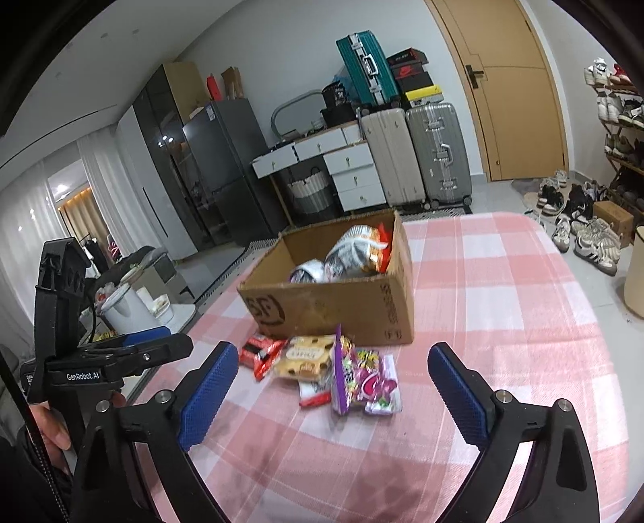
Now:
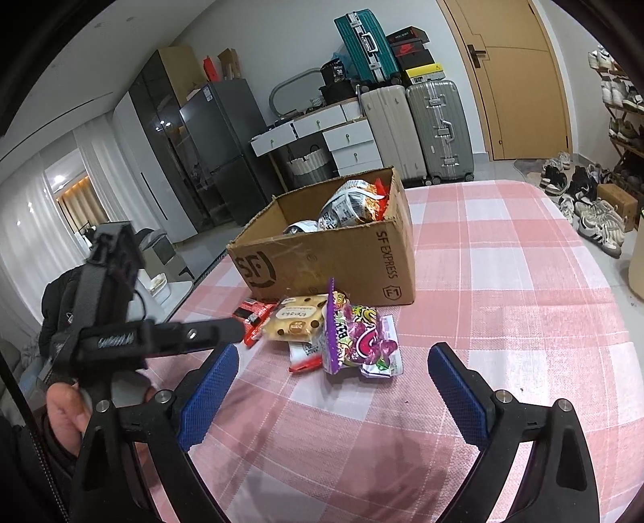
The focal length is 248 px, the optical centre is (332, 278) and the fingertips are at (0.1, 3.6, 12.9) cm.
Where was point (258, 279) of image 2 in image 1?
[268, 318]
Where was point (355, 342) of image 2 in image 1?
[360, 385]
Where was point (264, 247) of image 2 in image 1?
[274, 292]
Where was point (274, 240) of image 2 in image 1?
[284, 287]
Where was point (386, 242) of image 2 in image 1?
[388, 293]
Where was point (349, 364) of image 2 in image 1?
[355, 403]
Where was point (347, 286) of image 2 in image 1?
[351, 328]
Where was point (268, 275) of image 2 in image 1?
[277, 316]
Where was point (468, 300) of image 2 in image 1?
[462, 340]
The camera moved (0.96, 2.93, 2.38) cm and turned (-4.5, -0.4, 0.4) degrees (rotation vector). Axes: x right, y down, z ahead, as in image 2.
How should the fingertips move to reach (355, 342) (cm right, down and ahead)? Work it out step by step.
Same point in image 1: (360, 385)
Lens distortion: too large to triangulate
Depth by eye ≈ 18.9 cm
Right of the camera = (x - centre x) × depth / focal length = (355 - 332) × 18.9 / 248 = 1.8 cm
Down from the camera = (y - centre y) × depth / focal length = (342 - 278) × 18.9 / 248 = 4.9 cm
Offset = (right, down, depth) - fingertips = (1.8, 4.9, 18.9) - (0.1, 3.6, 12.9) = (1.7, 1.3, 6.0) cm
Between the fingers? no
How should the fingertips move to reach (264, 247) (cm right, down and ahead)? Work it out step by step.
Same point in image 1: (274, 292)
Lens distortion: small
Without the rotation = (274, 292) rotated by (4.5, 0.4, -0.4) degrees = (276, 273)
Disparity in y = 273 - 247 = 26 px
Pixels from centre = 273 - 278 = -5 px
Depth = (focal length × move down - pixels from centre × move ahead) / disparity = (248 × 2.93 - (-5) × 2.38) / 26 = (726.64 - (-11.9)) / 26 = 738.54 / 26 = 28.4 cm
Right of the camera ≈ -8.1 cm
Down from the camera ≈ -3.6 cm
Offset = (right, down, depth) - fingertips = (-8.1, -3.6, 28.4) - (0.1, 3.6, 12.9) = (-8.2, -7.2, 15.5) cm
Between the fingers? no
